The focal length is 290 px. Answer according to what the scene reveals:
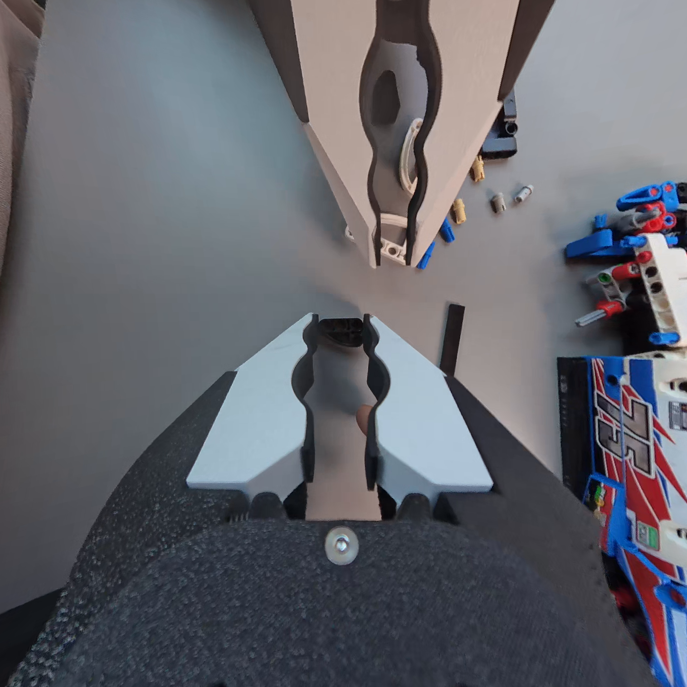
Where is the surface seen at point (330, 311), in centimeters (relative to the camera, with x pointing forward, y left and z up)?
(15.8, 0.7, 1.8)

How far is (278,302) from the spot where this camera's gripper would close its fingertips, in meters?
0.036

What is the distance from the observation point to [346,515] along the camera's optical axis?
156 millimetres

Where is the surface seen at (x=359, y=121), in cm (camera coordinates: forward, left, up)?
(9.8, -0.6, 7.5)

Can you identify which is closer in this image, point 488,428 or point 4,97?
point 488,428

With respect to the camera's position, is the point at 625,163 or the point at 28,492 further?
the point at 625,163

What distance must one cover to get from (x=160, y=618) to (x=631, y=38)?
322 mm

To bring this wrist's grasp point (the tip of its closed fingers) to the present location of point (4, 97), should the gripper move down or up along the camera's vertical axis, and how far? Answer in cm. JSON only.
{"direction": "up", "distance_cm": 10.3}

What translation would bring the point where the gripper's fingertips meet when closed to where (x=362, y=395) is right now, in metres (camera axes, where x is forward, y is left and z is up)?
(0.005, -0.010, -0.043)

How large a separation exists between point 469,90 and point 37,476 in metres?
0.251

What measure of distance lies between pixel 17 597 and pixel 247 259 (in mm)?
205

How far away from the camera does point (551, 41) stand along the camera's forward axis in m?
0.168

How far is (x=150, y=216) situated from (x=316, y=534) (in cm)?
17.2

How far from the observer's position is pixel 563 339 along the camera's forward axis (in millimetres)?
166

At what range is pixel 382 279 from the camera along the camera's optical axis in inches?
6.29

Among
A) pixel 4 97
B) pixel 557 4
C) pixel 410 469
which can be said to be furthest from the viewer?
pixel 557 4

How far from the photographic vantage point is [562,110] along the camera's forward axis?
16.8 centimetres

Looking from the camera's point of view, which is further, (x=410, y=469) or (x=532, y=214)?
(x=532, y=214)

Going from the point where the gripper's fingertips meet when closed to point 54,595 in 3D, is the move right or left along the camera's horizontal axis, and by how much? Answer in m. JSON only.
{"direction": "left", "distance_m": 0.141}

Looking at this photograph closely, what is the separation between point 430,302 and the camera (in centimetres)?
16.1

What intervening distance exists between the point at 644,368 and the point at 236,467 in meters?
0.175

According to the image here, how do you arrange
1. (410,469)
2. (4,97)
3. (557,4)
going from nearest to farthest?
(410,469), (4,97), (557,4)

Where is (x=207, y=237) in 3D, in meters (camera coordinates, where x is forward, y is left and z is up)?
(0.154, 0.073, 0.057)

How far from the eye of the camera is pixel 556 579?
0.160 ft

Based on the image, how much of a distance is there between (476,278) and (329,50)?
0.122 metres

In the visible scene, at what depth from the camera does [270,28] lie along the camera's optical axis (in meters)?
0.086

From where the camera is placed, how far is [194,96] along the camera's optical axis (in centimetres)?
15.4
